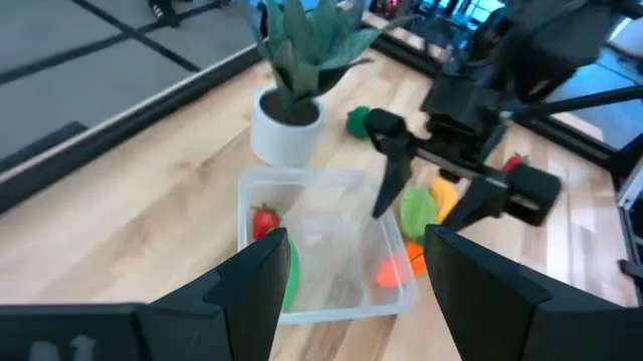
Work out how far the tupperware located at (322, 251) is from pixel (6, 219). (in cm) approx. 33 cm
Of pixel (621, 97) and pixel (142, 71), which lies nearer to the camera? pixel (621, 97)
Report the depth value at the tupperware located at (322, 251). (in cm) approx. 39 cm
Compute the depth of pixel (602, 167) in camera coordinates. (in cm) approx. 70 cm
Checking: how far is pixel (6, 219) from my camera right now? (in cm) approx. 32 cm
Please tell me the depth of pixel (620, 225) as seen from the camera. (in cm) approx. 59 cm
